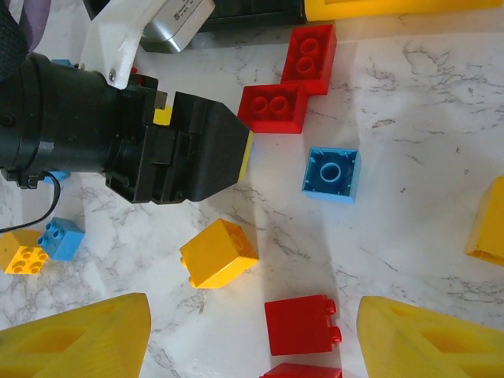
To move the square blue lego seen at x=333, y=168 toward the frame edge it is already nearest, should the wrist yaw left or right? Return JSON.
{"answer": "left"}

A speaker who always confuses left and right asks for 'the left one' of the yellow lego seen at x=221, y=252 and the square blue lego seen at x=333, y=168 in this picture. Which do they actually want, the square blue lego seen at x=333, y=168 or the yellow lego seen at x=221, y=252? Return JSON.
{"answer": "the square blue lego"}

Rotate this image 180 degrees: would the square blue lego seen at x=333, y=168 then appear higher than the yellow lego seen at x=221, y=252? Return JSON.
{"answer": "no"}

